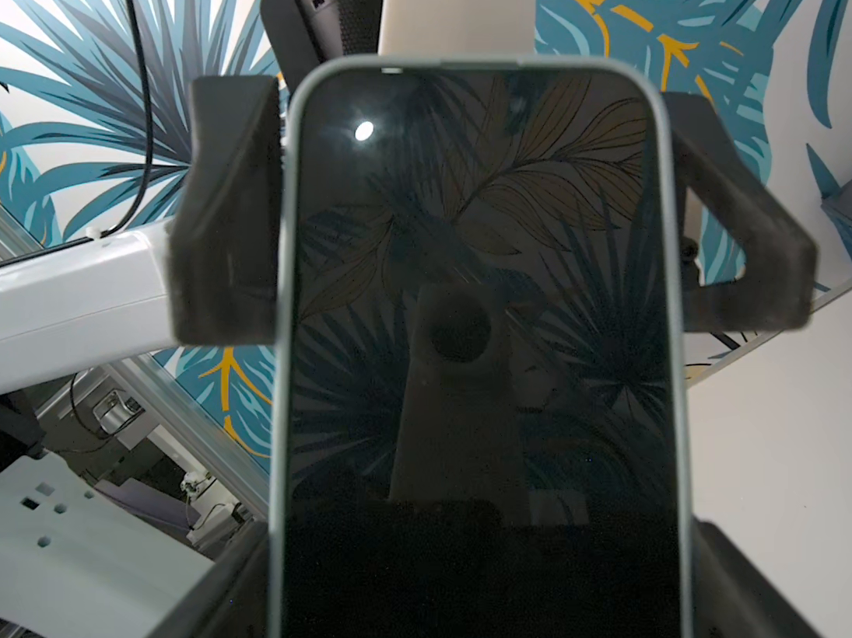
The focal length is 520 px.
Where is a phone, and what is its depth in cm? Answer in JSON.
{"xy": [478, 582], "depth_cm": 8.4}
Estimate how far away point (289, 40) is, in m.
0.22
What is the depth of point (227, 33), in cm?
50.7
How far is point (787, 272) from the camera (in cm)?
9.1
